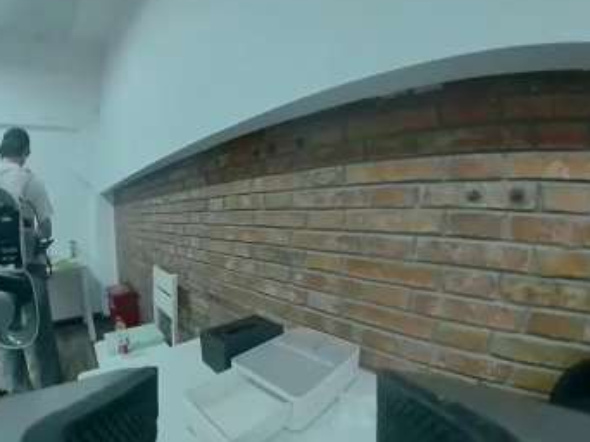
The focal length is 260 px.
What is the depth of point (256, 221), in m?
0.895
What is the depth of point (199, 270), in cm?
121.7
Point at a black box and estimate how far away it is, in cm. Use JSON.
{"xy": [244, 334], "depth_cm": 66.2}
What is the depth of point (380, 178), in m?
0.571
